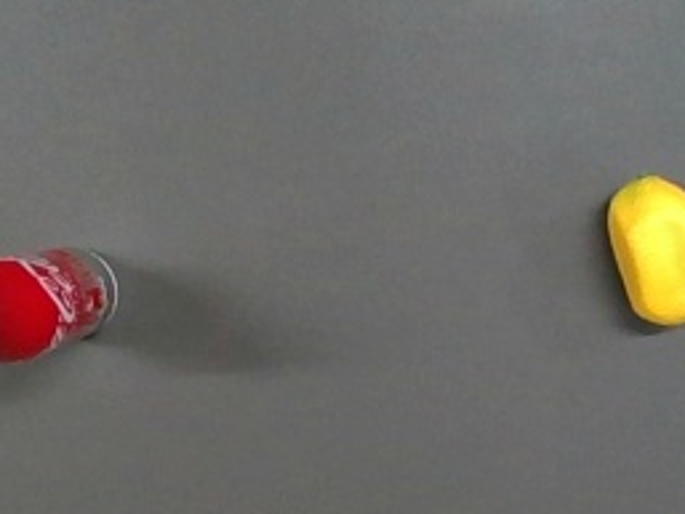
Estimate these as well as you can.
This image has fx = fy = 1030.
Estimate the camera's range to point (x=38, y=81). (Unit: meters) Just the number.

0.600

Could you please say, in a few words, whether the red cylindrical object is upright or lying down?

Lying on its side

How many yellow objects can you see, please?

There is one yellow object.

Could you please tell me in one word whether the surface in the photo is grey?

Yes

How much more depth does point (x=521, y=203) have than the spot near (x=11, y=310), in meters? Just the number.

0.123

